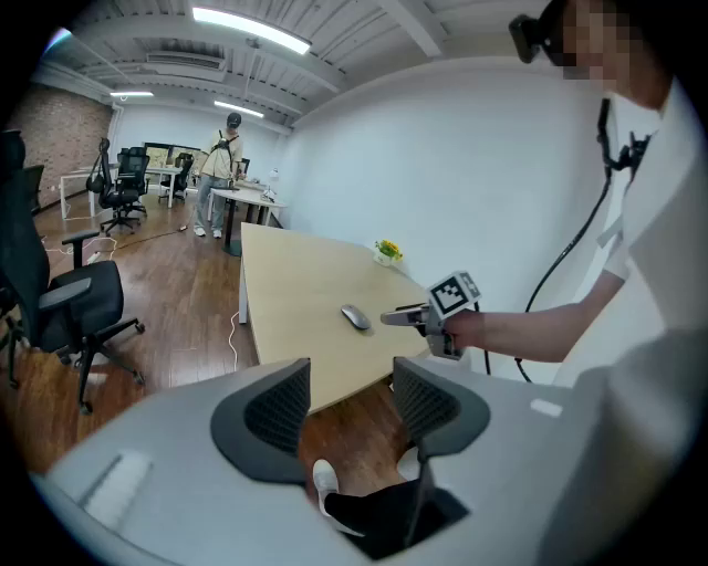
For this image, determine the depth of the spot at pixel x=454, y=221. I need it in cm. Roughly 91.1 centimeters from the viewpoint.
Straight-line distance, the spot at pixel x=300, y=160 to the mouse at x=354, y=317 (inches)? approx 148.2 inches
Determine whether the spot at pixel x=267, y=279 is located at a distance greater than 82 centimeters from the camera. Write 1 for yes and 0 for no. 0
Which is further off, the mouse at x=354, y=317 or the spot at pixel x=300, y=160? I think the spot at pixel x=300, y=160.
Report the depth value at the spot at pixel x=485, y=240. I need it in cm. Estimated at 77.7 centimeters.
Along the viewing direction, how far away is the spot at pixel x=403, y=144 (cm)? The spot at pixel x=403, y=144 sits about 116.2 centimeters away.
